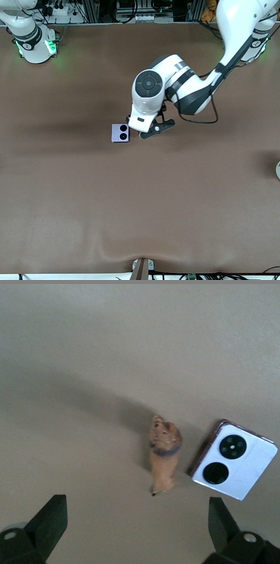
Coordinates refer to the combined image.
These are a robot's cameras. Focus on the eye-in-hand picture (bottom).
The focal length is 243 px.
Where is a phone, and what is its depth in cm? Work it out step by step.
Pixel: (234, 461)
Edges: (217, 491), (250, 432)
Span in pixels = sqrt((250 - 217)^2 + (491 - 432)^2) = 68 px
Physical span: about 8.1 cm
Distance from the camera = focal length * physical span / span in pixels = 243 * 8.1 / 68 = 28.9 cm
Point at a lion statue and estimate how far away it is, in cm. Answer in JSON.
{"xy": [164, 455], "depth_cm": 23.1}
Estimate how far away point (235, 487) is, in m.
0.288
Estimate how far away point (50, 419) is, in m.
0.298
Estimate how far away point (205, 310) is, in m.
0.246
